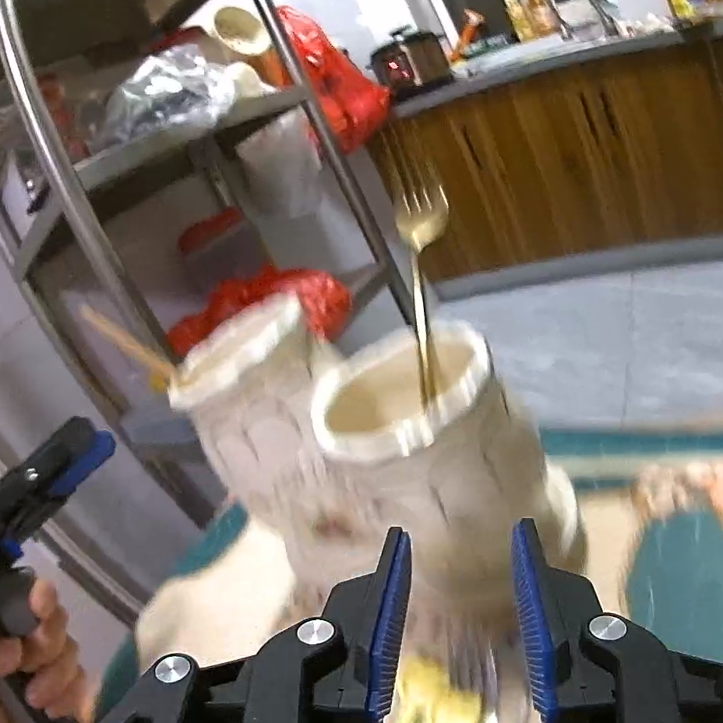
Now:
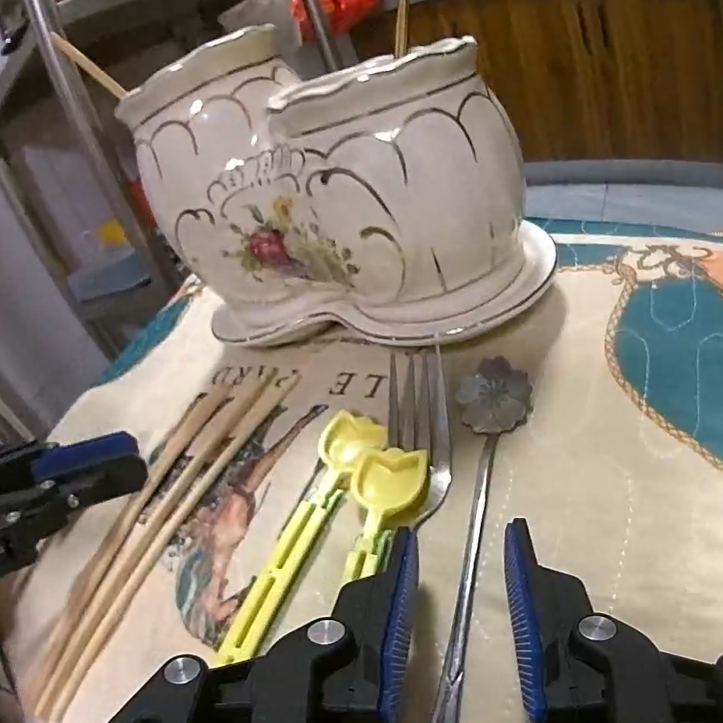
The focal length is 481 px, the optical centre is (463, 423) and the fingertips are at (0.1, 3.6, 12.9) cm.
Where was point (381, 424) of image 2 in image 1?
[444, 668]
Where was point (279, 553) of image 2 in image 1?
out of view
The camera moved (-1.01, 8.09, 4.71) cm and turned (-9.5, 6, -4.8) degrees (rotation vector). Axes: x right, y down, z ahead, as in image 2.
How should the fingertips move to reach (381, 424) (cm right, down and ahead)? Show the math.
In image 1: (444, 668)
Lens distortion: too large to triangulate
Depth by eye ≈ 18.2 cm
Right of the camera = (x − centre x) × depth / focal length = (381 − 463) × 18.2 / 481 = -3.1 cm
Down from the camera = (y − centre y) × depth / focal length = (424 − 423) × 18.2 / 481 = 0.0 cm
Offset = (right, down, depth) − fingertips = (-3.1, 0.0, 18.2) − (0.1, 3.6, 12.9) = (-3.2, -3.6, 5.3) cm
Is that point where the fingertips would close? no
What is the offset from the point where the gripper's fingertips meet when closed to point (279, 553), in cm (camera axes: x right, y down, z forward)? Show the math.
In image 1: out of view, so can't triangulate
Depth by eye ≈ 14.2 cm
Right of the camera ≈ -5.9 cm
Down from the camera ≈ 4.2 cm
Offset = (right, down, depth) − fingertips = (-5.9, 4.2, 14.2) − (0.1, 3.6, 12.9) = (-6.0, 0.6, 1.3) cm
Is that point where the fingertips would close? no
